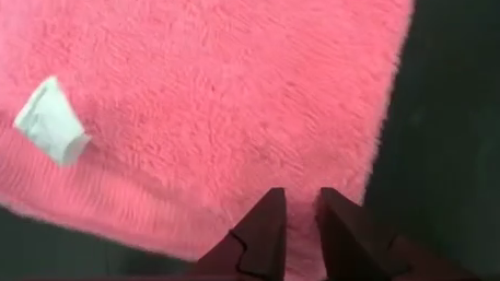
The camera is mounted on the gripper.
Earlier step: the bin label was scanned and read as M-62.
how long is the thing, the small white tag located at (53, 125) approximately 0.024 m
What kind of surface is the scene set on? It is set on a dark, plain surface.
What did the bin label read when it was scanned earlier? It read M-62.
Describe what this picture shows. A fluffy pink cloth with a small white tag-like piece on its left side lies on a dark surface, with dark gripper fingers at the bottom of the view.
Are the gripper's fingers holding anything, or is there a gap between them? There is a gap between the fingertips, and nothing can be seen held in it.
